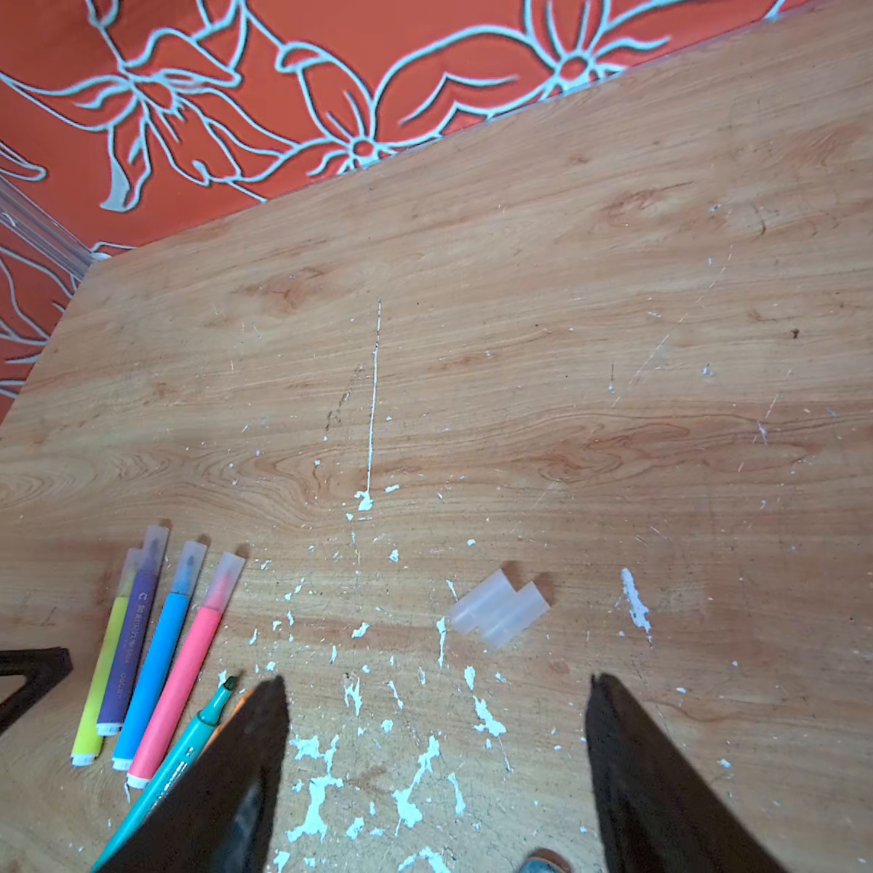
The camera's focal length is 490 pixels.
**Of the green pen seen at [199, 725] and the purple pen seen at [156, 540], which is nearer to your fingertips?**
green pen

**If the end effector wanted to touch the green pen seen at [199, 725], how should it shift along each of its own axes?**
left by 13.8 cm, down by 19.3 cm, forward by 12.3 cm

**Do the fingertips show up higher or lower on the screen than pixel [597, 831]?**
higher

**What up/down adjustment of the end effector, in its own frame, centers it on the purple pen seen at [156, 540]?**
down by 16.1 cm

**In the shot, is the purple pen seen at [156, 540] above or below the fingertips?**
above

